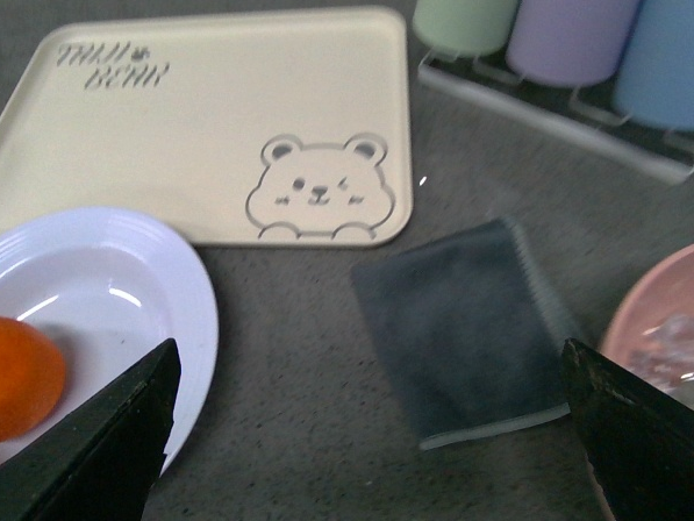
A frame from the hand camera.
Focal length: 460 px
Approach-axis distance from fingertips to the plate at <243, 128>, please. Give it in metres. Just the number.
0.329
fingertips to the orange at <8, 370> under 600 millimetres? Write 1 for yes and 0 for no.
1
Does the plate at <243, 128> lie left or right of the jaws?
left
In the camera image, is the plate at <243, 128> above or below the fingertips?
above
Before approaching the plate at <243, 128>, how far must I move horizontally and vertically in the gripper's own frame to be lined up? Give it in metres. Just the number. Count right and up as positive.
-0.079, -0.044
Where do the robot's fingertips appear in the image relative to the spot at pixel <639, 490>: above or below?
above
